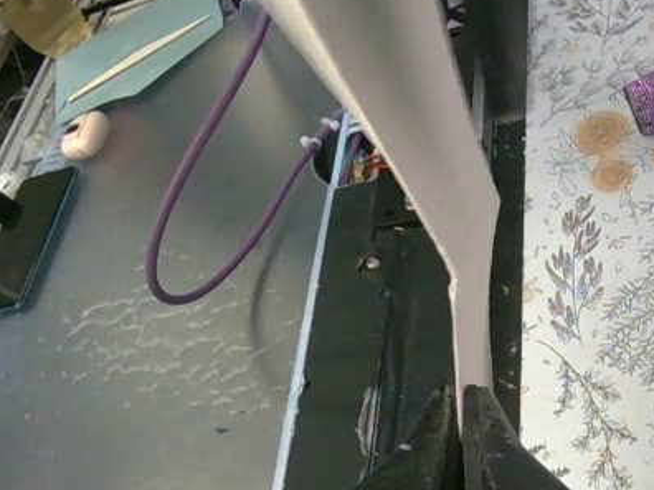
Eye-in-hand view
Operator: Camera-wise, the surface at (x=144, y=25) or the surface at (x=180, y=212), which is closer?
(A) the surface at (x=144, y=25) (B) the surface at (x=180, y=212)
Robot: B
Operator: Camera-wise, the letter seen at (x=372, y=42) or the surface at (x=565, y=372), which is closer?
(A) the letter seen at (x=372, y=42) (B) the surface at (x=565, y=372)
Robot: A
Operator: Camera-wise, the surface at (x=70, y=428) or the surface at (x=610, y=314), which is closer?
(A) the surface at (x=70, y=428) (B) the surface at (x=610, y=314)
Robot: B
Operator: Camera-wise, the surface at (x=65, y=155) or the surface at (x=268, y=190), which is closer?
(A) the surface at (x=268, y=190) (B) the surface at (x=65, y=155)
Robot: A
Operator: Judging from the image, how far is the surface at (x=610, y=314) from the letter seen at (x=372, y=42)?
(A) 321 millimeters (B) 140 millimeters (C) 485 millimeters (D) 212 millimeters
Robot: A
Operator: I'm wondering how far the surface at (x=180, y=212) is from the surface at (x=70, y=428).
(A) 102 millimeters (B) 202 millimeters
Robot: B
